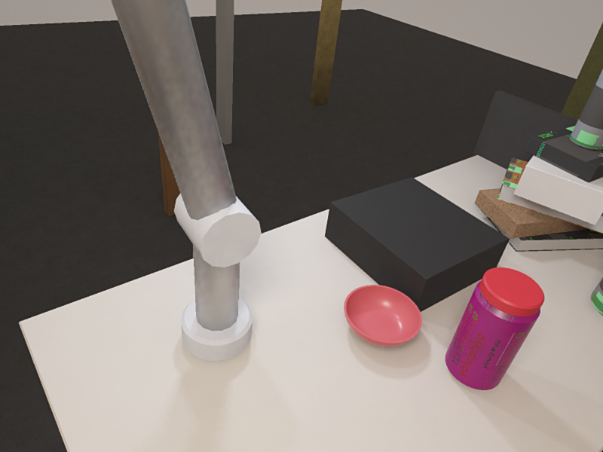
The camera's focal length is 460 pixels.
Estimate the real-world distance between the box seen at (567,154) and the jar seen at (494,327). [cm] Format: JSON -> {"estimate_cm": 38.8}
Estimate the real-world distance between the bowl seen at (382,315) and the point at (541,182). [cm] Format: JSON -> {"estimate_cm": 35.0}
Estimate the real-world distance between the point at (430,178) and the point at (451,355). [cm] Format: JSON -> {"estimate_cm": 49.3}
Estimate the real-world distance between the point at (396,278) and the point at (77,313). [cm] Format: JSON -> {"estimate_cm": 41.8}
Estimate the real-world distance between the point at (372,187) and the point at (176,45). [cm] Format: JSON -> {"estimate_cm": 203.1}
